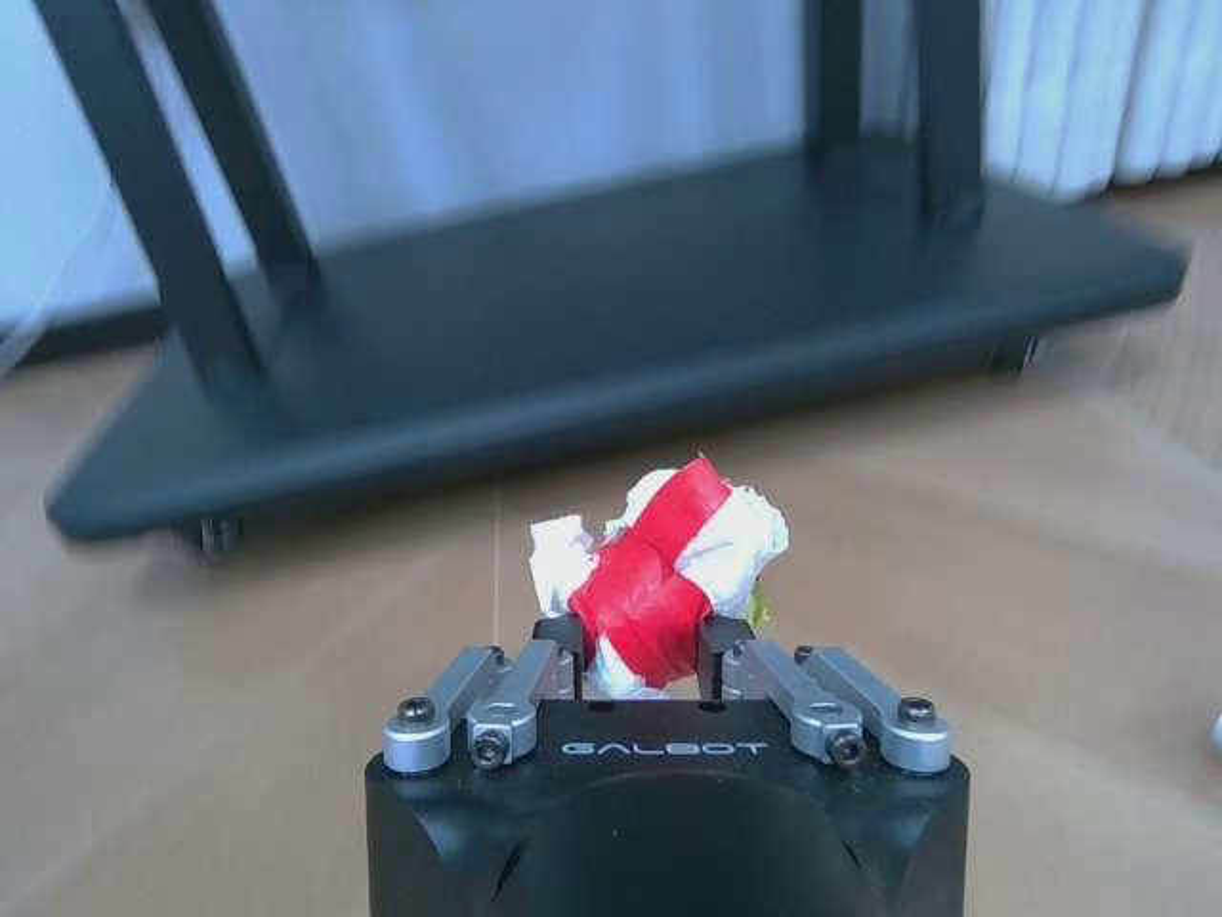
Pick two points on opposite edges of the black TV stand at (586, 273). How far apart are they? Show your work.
Actual size ≈ 61.2 cm
Opposite edges: (157, 273), (1182, 273)
Size in the image = 1182 − 157 = 1025 px
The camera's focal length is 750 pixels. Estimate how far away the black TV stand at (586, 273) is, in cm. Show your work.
Depth = focal length × actual size ÷ size in the image = 750 × 61.2 ÷ 1025 = 44.8 cm
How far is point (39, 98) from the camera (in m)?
0.71
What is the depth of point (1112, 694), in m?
0.31
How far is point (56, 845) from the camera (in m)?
0.34
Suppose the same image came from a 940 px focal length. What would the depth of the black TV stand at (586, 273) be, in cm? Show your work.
Depth = focal length × actual size ÷ size in the image = 940 × 61.2 ÷ 1025 = 56.1 cm
